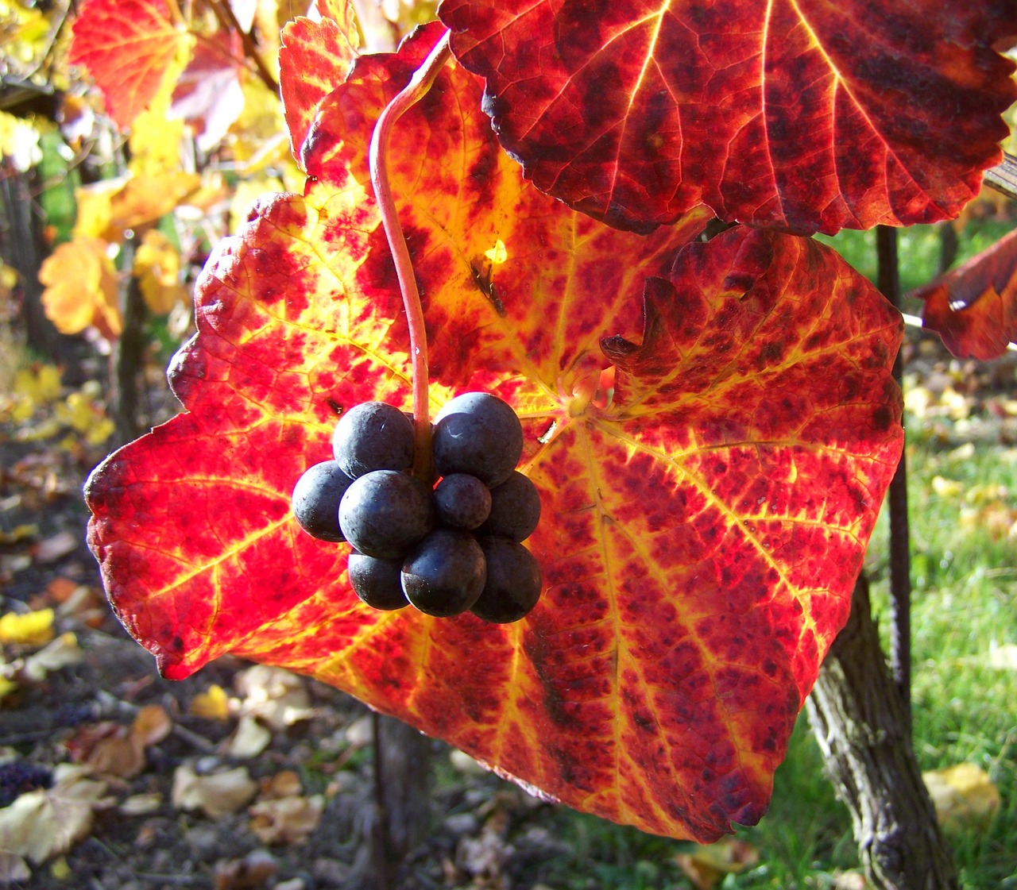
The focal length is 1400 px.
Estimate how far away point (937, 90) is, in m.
0.187
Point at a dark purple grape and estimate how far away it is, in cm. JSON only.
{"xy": [477, 438], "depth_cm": 20.0}
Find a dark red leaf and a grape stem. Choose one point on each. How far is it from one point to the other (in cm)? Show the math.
Dark red leaf: at (618, 479), depth ≈ 24.7 cm
Grape stem: at (402, 251), depth ≈ 20.4 cm
Difference across the image ≈ 4.9 cm
Depth difference = 24.7 - 20.4 = 4.3 cm
Distance = √(difference across the image² + depth difference²) = √(4.9² + 4.3²) = 6.5 cm
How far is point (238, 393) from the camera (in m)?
0.224
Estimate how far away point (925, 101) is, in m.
0.189
